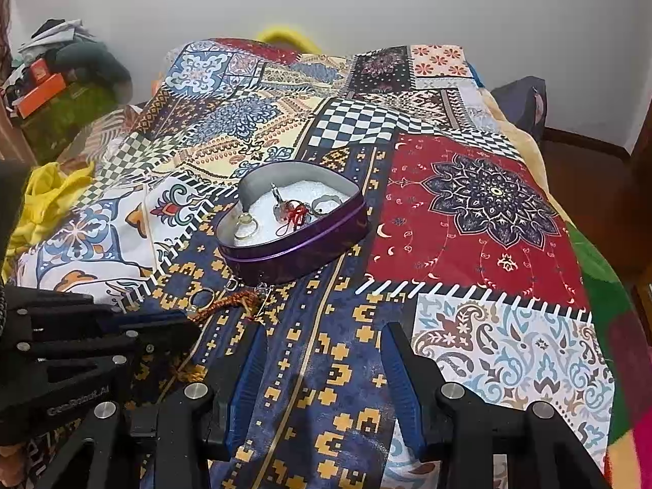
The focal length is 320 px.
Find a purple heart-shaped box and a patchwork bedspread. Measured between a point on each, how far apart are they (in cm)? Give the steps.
Purple heart-shaped box: at (283, 260), depth ≈ 18.9 cm
Patchwork bedspread: at (495, 287), depth ≈ 16.4 cm
Offset across the image ≈ 12.6 cm
Depth offset = 18.9 - 16.4 = 2.5 cm
Straight-line distance = √(offset across the image² + depth offset²) = √(12.6² + 2.5²) = 12.8 cm
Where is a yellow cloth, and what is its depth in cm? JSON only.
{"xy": [60, 189], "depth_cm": 45.8}
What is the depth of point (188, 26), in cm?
112.0
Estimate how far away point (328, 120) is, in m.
0.332
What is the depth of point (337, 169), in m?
0.277
